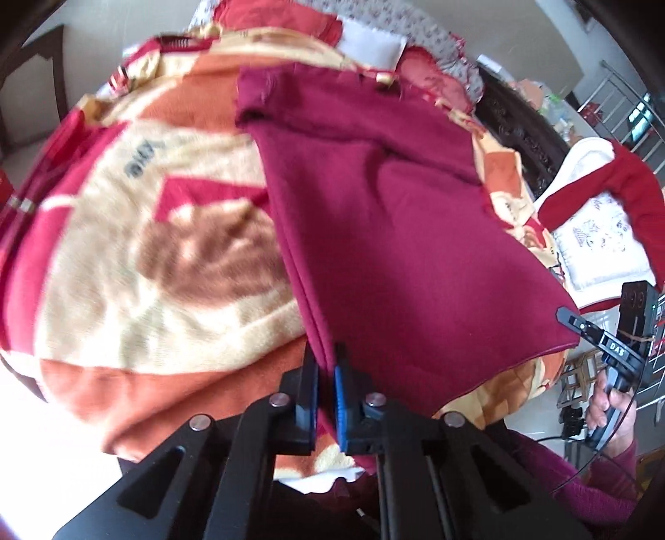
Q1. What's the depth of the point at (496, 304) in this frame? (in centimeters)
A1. approximately 21.4 cm

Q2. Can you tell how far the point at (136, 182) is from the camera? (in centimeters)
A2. approximately 17.2 cm

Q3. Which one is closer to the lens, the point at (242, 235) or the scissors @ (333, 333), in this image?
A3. I can't find the scissors in this picture.

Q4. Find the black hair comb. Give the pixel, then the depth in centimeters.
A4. I can't see the black hair comb here.

